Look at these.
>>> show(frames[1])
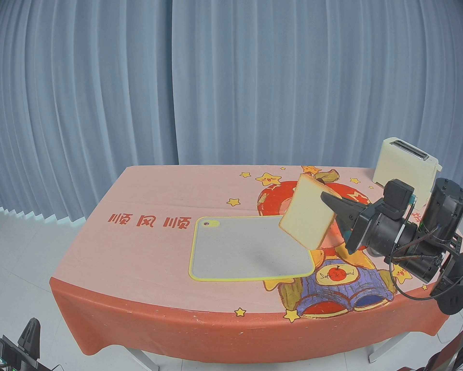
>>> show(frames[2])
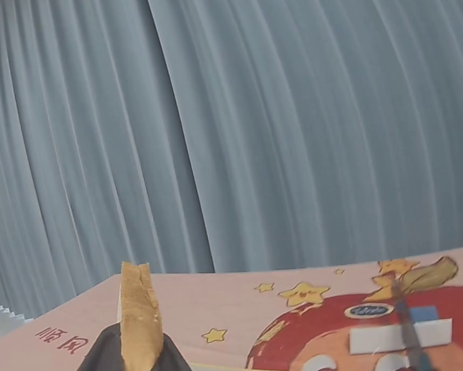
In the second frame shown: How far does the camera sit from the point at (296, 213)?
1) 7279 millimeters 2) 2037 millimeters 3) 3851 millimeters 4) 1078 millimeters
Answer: 4
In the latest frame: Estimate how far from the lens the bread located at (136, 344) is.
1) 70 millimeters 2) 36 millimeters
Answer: 1
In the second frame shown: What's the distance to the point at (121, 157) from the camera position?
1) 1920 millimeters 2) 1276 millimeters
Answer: 2
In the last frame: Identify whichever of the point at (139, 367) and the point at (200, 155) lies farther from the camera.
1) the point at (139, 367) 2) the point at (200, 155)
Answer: 2
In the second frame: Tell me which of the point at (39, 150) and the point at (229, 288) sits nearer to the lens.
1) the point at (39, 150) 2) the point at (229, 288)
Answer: 2
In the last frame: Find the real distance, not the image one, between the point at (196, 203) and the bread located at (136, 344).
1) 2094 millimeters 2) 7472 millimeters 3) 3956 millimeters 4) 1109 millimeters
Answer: 4
